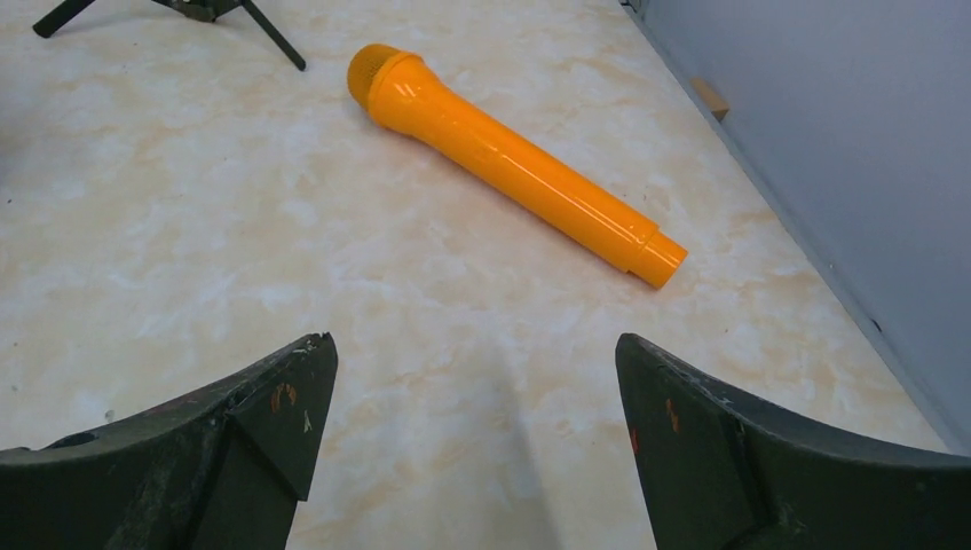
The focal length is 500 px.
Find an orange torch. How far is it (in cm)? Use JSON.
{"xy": [516, 160], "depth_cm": 27.9}
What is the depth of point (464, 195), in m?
0.30
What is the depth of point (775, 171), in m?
0.38
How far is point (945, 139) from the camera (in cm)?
26.8
